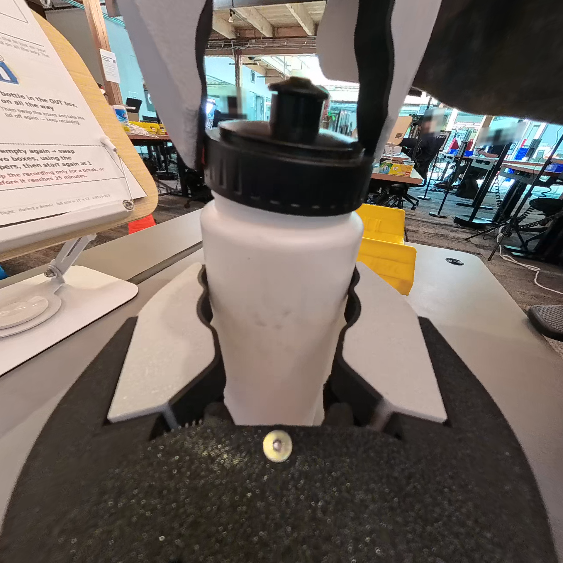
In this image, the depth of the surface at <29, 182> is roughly 215 millimeters.
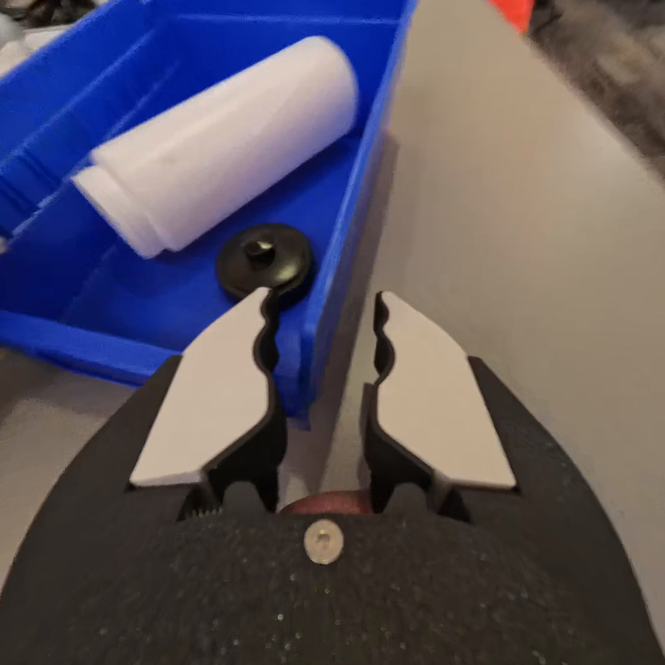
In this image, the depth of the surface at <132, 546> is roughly 52 millimeters.
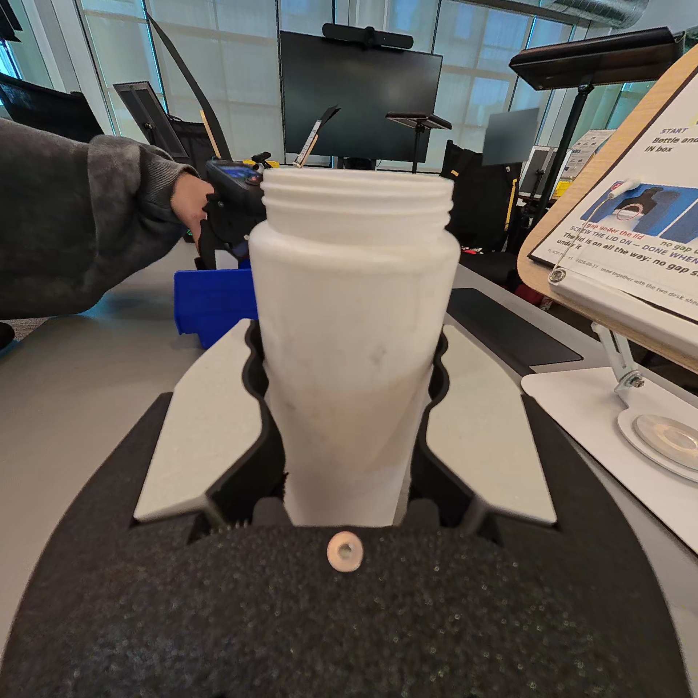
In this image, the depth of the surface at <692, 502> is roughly 218 millimeters.
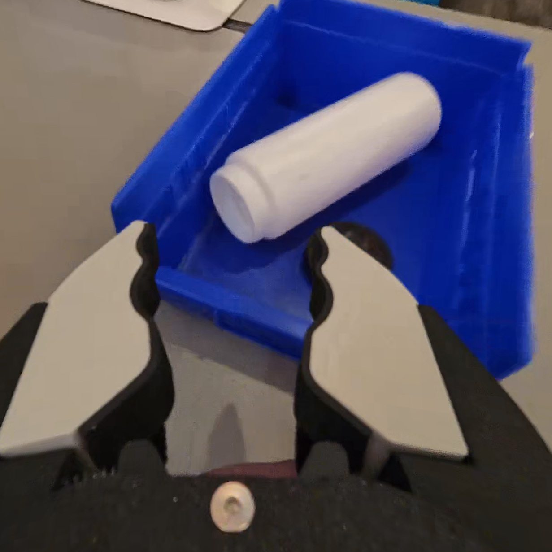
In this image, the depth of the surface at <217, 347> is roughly 259 millimeters.
